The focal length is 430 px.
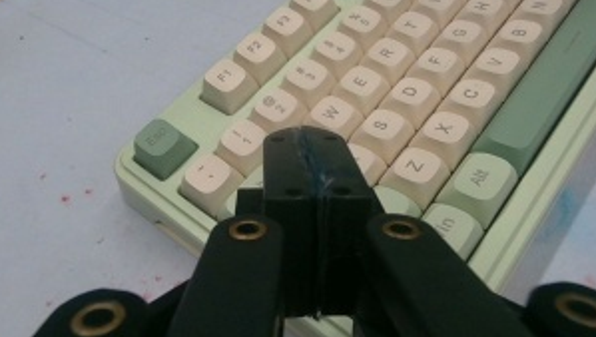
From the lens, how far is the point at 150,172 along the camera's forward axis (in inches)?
6.39

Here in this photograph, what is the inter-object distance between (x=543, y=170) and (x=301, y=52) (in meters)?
0.10

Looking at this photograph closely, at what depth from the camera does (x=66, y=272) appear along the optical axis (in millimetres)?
176

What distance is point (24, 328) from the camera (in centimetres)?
16.3

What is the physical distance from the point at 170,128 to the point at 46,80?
153 mm

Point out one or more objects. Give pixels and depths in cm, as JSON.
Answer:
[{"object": "keyboard", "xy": [453, 82], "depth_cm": 16.9}]

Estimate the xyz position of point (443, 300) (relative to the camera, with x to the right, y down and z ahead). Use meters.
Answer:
(0.020, 0.019, 0.061)

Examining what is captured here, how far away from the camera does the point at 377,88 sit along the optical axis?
0.17 m

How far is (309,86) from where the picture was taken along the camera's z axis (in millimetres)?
169

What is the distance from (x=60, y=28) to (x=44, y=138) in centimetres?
10.8

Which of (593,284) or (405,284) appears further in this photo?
(593,284)

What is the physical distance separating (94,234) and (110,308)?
14.1 centimetres

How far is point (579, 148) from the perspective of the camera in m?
0.15

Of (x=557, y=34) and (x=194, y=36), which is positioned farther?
(x=194, y=36)

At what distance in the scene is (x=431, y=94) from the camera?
16.2 cm

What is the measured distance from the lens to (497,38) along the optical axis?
17.6cm

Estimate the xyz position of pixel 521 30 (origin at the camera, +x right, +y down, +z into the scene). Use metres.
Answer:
(0.086, -0.053, 0.174)
